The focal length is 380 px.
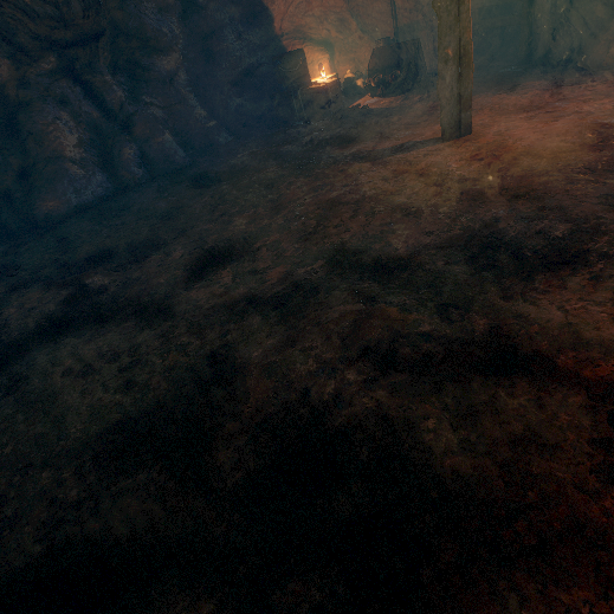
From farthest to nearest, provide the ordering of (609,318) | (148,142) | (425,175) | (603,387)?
(148,142), (425,175), (609,318), (603,387)

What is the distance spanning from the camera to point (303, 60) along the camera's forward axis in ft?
36.0

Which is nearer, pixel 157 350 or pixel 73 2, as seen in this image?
pixel 157 350

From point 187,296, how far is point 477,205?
384cm

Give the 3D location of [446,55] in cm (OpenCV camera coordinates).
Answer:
(233, -419, 612)

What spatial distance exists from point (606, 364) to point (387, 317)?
1637 mm

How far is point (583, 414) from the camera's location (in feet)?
7.51

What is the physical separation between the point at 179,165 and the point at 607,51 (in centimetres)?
1080

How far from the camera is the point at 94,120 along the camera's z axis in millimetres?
9933

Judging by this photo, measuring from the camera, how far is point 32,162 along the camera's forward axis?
927 cm

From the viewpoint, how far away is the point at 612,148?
4847mm

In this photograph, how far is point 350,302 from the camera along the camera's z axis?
3725 mm

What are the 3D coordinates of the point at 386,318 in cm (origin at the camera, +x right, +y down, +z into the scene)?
(72, 11, 335)

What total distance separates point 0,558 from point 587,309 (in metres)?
4.58

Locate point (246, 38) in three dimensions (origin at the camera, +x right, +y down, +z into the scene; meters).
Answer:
(-2.01, -9.17, 13.06)

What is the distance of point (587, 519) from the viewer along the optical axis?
189 centimetres

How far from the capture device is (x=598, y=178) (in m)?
4.25

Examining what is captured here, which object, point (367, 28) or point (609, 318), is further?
point (367, 28)

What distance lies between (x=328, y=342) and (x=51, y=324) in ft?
12.8

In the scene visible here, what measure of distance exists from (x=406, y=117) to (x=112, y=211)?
7.12 metres

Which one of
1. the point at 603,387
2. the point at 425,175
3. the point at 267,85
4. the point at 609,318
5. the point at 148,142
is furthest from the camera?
the point at 267,85

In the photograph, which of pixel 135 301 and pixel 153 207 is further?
pixel 153 207

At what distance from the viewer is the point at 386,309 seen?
3.46m
